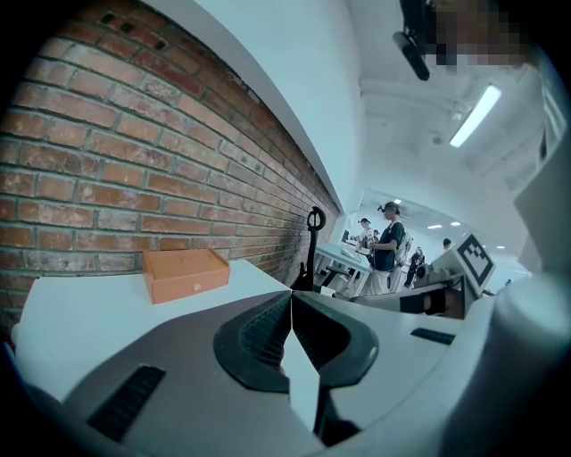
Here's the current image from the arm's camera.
Farther one, the spot at (x=335, y=128) or the spot at (x=295, y=137)?
Answer: the spot at (x=335, y=128)
Point to the box, then give the depth in cm.
Answer: (x=186, y=272), 30 cm
